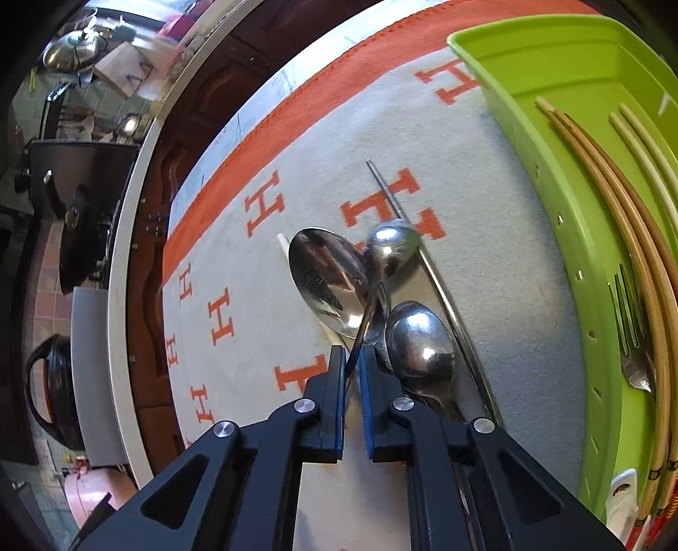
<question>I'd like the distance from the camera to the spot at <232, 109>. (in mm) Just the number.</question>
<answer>605</answer>
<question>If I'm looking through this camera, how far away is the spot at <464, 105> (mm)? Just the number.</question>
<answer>101</answer>
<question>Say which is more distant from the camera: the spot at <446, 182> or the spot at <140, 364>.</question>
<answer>spot at <140, 364></answer>
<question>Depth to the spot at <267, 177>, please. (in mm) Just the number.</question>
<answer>188</answer>
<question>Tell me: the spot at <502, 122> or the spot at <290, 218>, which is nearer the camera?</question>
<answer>spot at <502, 122></answer>
